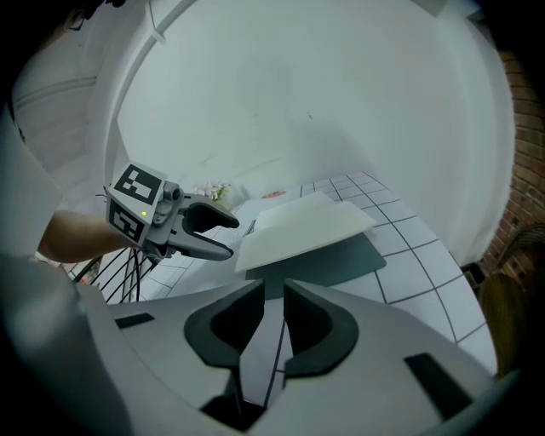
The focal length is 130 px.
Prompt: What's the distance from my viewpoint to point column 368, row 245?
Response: 17.6 cm.

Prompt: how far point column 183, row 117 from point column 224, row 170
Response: 41.1 cm.

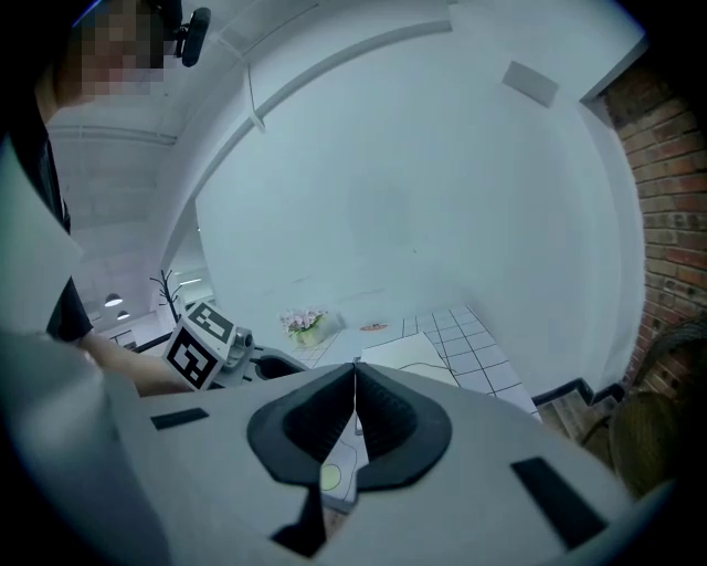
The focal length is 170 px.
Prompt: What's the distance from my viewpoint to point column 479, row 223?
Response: 51.5 cm.

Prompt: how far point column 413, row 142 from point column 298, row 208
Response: 59.3 cm.

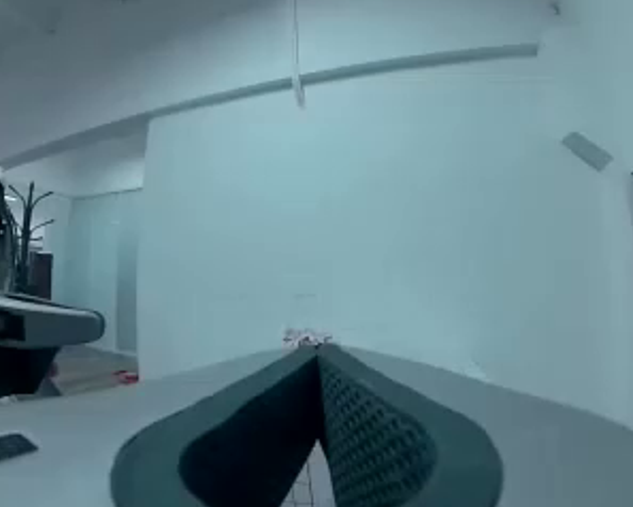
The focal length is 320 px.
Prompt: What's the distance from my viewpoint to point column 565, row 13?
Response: 107.4 cm.

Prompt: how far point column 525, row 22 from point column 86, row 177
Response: 499.0 cm.

